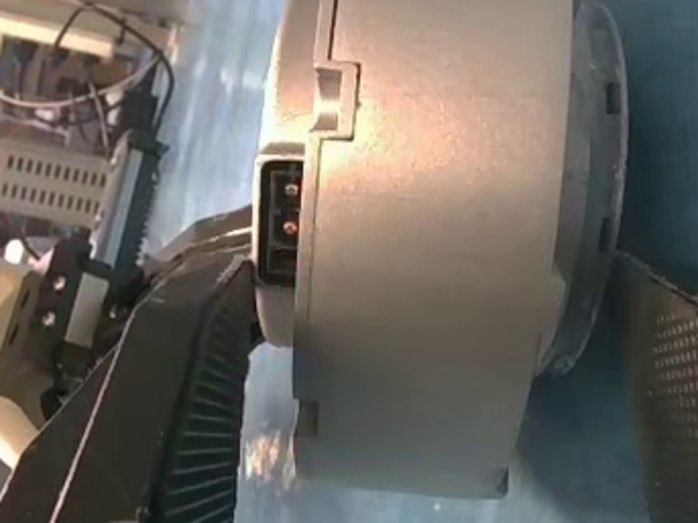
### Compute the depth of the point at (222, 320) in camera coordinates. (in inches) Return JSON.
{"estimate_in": 3.3}

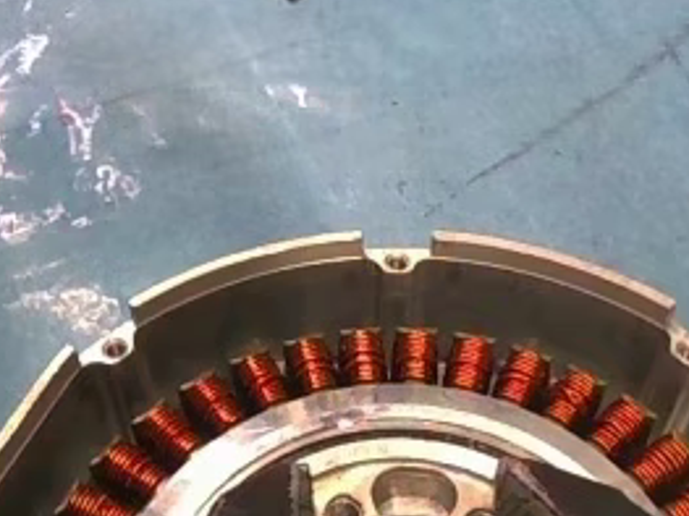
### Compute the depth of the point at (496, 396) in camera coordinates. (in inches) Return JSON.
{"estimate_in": 4.6}

